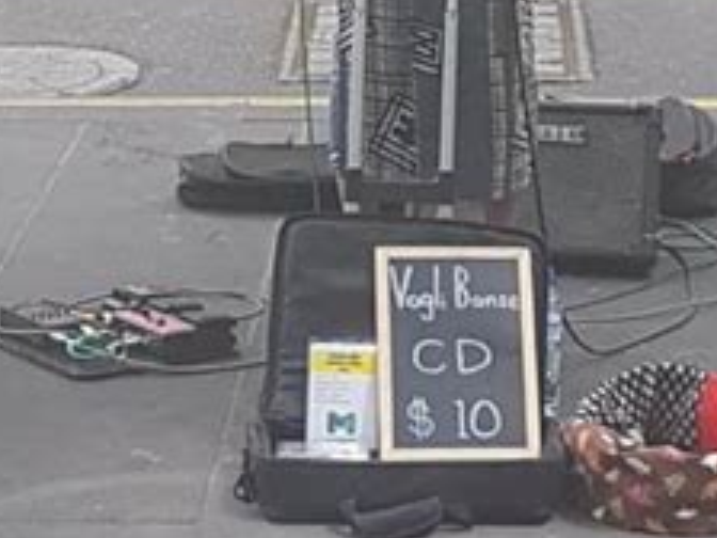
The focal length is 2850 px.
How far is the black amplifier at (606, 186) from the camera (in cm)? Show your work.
Edge pixels: (596, 98), (596, 275)
Actual size: about 39.4 cm
Size in the image = 275 - 98 = 177 px
Depth = focal length * actual size / size in the image = 2850 * 39.4 / 177 = 634.4 cm
